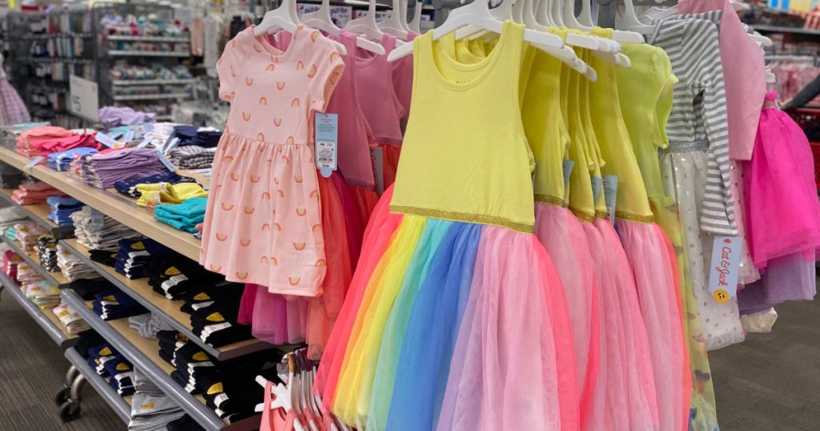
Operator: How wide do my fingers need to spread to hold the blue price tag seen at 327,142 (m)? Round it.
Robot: Approx. 0.04 meters
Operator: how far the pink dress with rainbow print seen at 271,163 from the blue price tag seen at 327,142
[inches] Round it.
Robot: Approx. 5 inches
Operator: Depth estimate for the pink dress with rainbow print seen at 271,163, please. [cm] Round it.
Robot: Approx. 173 centimeters
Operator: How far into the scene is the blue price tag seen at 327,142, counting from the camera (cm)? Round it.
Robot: Approx. 169 centimeters
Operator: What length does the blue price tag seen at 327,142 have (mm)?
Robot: Approx. 119 millimeters
